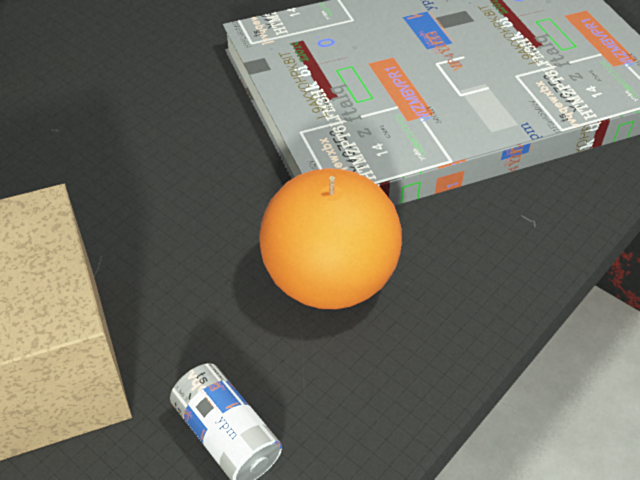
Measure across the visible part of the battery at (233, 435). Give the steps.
Real size ≈ 5.5 cm
Edges: (184, 376), (264, 472)
Apparent size = √((264 − 184)² + (472 − 376)²) = 125 px
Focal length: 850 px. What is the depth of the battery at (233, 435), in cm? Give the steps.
Depth = focal length × real size / apparent size = 850 × 5.5 / 125 = 37.4 cm
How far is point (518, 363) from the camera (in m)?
0.420
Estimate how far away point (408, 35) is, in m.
0.550
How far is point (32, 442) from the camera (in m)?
0.379
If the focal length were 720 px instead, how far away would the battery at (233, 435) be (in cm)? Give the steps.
Depth = focal length × real size / apparent size = 720 × 5.5 / 125 = 31.7 cm
